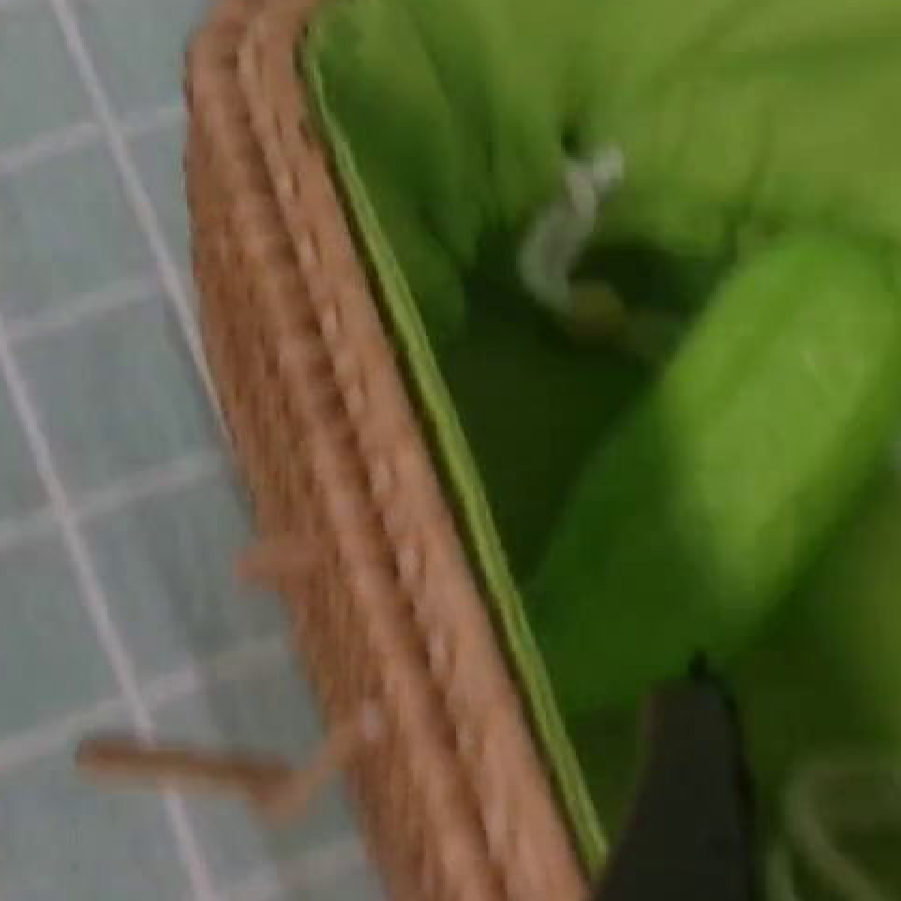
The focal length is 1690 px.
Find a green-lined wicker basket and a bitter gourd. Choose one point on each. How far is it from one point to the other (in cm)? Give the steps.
Green-lined wicker basket: at (300, 311), depth ~ 26.1 cm
Bitter gourd: at (748, 460), depth ~ 33.4 cm
Gap across the image ~ 8.3 cm
Depth gap = 33.4 - 26.1 = 7.3 cm
Straight-line distance = sqrt(gap across the image**2 + depth gap**2) = sqrt(8.3**2 + 7.3**2) = 11.1 cm
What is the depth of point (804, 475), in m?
0.335
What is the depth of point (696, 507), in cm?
33.0
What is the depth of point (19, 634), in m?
0.361
